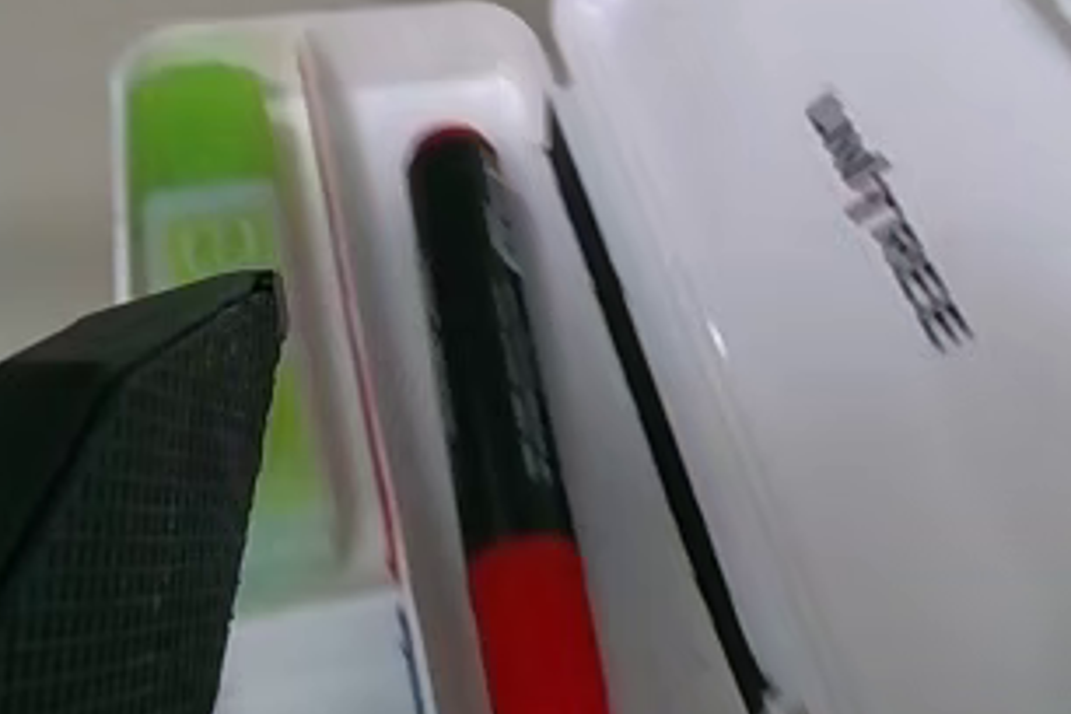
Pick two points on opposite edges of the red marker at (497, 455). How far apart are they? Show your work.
Physical size ≈ 1.6 cm
Endpoints: (453, 464), (553, 445)
Size in the image = √((553 − 453)² + (464 − 445)²) = 102 px
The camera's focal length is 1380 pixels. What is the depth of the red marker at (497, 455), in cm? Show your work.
Distance = focal length × physical size / size in the image = 1380 × 1.6 / 102 = 21.6 cm
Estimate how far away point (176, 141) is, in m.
0.259
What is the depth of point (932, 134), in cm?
21.4
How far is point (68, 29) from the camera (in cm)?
30.5
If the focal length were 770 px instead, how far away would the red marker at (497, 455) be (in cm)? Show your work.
Distance = focal length × physical size / size in the image = 770 × 1.6 / 102 = 12.1 cm
